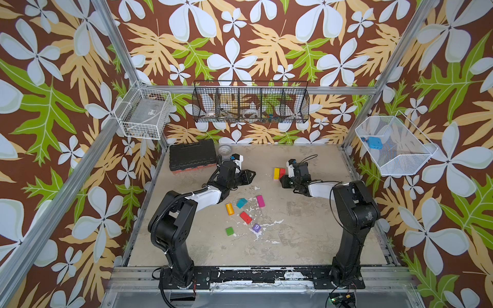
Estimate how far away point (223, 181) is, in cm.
74.5
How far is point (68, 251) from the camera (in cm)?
57.1
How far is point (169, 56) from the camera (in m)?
0.84
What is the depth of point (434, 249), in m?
0.66
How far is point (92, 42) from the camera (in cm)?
67.1
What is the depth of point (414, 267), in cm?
74.9
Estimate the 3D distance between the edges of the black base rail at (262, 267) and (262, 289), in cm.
7.8
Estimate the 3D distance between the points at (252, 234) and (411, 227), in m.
0.65
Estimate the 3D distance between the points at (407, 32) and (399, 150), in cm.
47.8
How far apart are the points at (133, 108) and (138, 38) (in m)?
0.29
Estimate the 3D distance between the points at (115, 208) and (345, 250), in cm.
90.6
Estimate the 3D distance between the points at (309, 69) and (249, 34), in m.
0.32
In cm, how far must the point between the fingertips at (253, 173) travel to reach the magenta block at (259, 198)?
15.6
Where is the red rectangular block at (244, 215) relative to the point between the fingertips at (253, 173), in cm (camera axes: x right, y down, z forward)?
-4.7, 21.1, 1.4
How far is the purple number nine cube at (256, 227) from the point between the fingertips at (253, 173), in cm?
25.7
